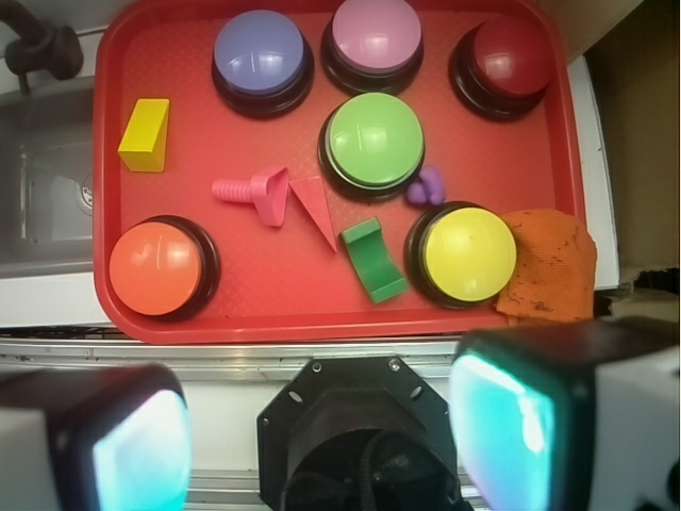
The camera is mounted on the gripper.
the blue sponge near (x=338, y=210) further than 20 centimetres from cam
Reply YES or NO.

I'd need a view that shows the blue sponge, and this one doesn't.

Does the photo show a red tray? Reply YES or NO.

YES.

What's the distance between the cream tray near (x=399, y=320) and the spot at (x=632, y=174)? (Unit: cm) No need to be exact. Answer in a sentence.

No cream tray in view, so I can't say.

